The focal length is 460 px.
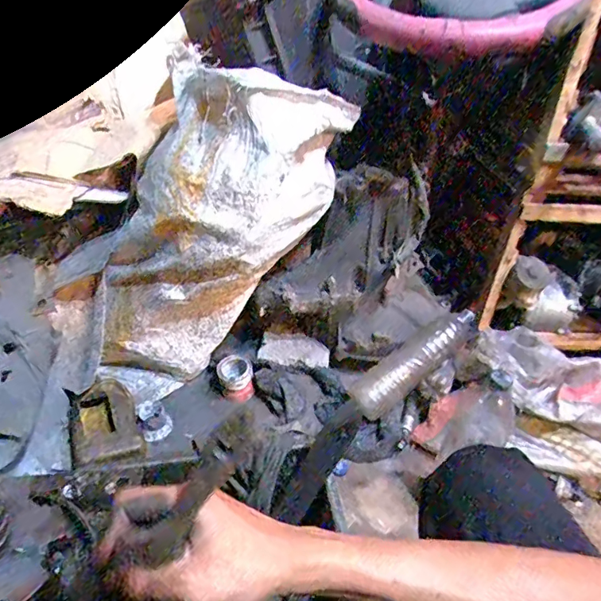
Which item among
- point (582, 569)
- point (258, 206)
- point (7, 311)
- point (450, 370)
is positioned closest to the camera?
point (582, 569)

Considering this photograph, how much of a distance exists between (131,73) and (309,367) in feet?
2.574

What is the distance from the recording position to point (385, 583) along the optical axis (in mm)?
283

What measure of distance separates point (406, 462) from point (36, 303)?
76.6cm

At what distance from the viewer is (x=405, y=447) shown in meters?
0.921

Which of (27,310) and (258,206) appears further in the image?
(27,310)

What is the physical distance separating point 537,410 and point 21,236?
0.975 meters

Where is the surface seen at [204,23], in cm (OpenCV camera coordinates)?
(-14.4, -41.6, 69.6)

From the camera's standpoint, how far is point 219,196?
70.9 cm

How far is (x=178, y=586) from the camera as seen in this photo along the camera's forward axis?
267 millimetres

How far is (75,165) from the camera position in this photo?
3.027 feet

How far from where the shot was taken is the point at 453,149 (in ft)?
2.667

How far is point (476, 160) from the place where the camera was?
0.802 m

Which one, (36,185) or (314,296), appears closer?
(36,185)

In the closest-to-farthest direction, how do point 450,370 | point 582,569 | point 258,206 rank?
point 582,569 < point 258,206 < point 450,370

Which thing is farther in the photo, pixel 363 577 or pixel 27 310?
pixel 27 310

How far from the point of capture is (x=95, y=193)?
84.2 cm

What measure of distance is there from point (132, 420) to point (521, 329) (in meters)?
0.827

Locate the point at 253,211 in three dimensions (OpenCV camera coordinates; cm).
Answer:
(-7.2, -13.9, 72.2)

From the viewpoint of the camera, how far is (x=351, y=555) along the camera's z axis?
29.3cm

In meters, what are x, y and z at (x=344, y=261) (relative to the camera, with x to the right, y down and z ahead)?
(0.092, -0.082, 0.965)

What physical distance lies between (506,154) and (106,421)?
2.841 feet

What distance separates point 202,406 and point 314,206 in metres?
0.498
